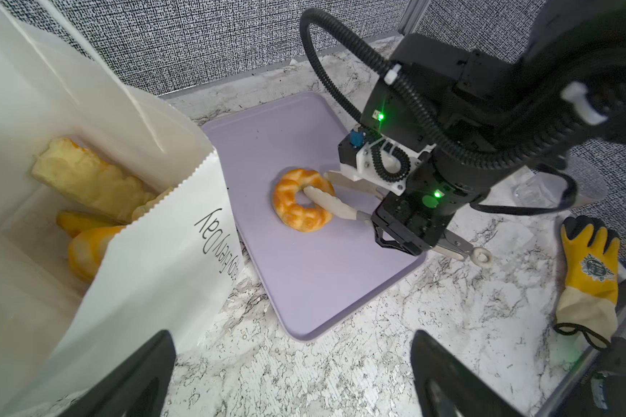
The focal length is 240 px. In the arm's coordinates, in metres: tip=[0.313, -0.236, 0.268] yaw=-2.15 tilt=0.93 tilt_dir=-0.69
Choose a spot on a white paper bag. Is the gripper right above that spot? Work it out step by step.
White paper bag: pixel (18, 91)
Where the gripper would land: (260, 337)
Error right in the image ~ -0.214 m
Error up in the image ~ 0.173 m
Image right, in the arm's axes = (cos(yaw), sin(yaw)) = (cos(-2.15), sin(-2.15)) = (-0.547, -0.837)
Image up, in the arm's axes = (-sin(yaw), cos(yaw)) = (0.837, -0.547)
Move = error right * image right + error up * image up = -0.214 * (-0.547, -0.837) + 0.173 * (0.837, -0.547) = (0.262, 0.084) m
Target = tip + move = (0.313, -0.236) + (0.262, 0.084) = (0.575, -0.152) m
Distance to move = sqrt(0.262**2 + 0.084**2) = 0.275 m
Lined up (within 0.02 m)? 0.275 >= 0.02, so no
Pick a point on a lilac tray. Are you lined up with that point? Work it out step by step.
Lilac tray: pixel (326, 270)
Where the gripper would land: (260, 337)
Error right in the image ~ 0.097 m
Error up in the image ~ 0.085 m
Image right, in the arm's axes = (cos(yaw), sin(yaw)) = (cos(-2.15), sin(-2.15)) = (-0.547, -0.837)
Image up, in the arm's axes = (-sin(yaw), cos(yaw)) = (0.837, -0.547)
Move = error right * image right + error up * image up = 0.097 * (-0.547, -0.837) + 0.085 * (0.837, -0.547) = (0.018, -0.128) m
Target = tip + move = (0.313, -0.236) + (0.018, -0.128) = (0.331, -0.364) m
Distance to move = sqrt(0.018**2 + (-0.128)**2) = 0.129 m
Lined up (within 0.02 m)? 0.129 >= 0.02, so no
